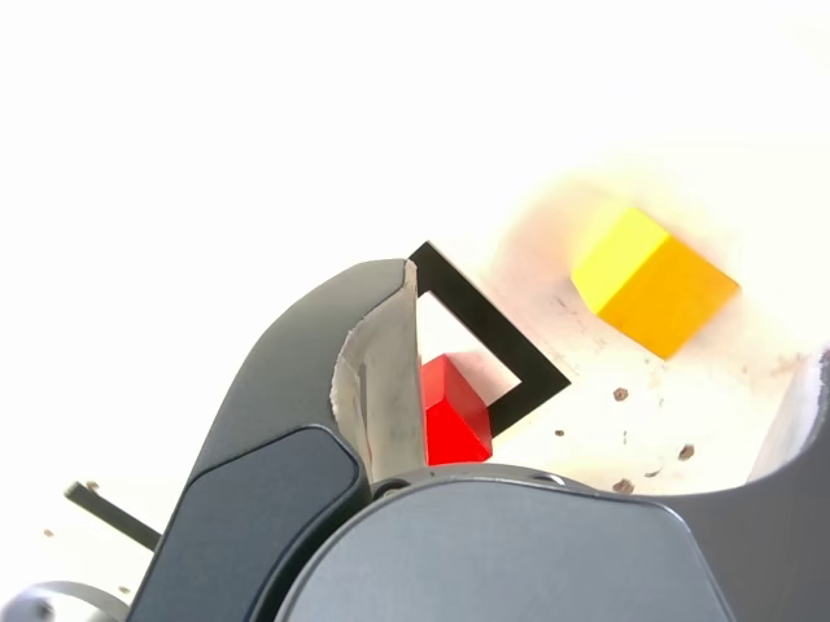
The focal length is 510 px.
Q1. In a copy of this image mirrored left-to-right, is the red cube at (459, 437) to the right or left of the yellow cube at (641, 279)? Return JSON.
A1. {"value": "right"}

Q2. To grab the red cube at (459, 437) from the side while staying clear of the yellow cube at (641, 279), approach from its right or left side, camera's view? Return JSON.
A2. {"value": "left"}

